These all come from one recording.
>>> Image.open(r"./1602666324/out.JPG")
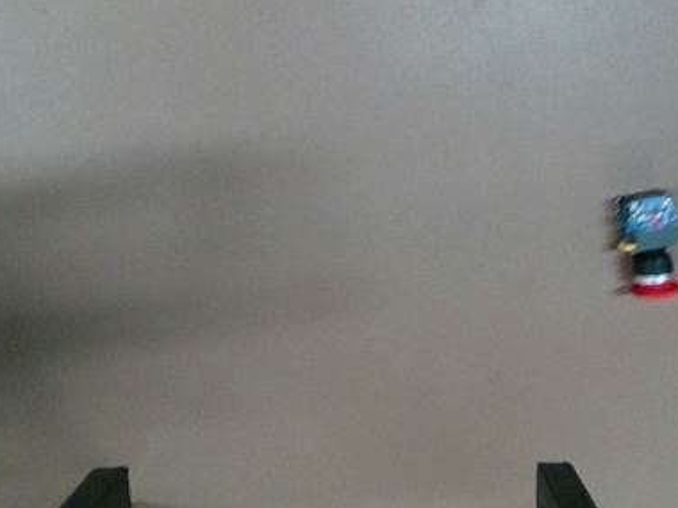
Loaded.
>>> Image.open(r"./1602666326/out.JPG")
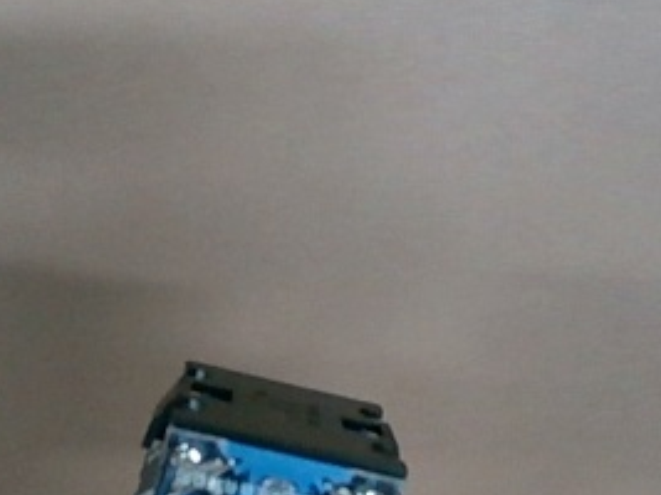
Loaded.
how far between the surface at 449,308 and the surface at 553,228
1.4 inches
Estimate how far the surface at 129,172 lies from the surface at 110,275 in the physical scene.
1.1 inches
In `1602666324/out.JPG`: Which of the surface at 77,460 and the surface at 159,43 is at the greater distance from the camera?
the surface at 77,460
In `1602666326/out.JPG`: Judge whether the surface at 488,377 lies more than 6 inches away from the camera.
yes
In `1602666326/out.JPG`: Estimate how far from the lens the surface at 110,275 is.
9.9 inches
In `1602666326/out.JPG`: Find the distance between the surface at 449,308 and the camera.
10.2 inches
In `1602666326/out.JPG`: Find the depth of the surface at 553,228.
10.0 inches
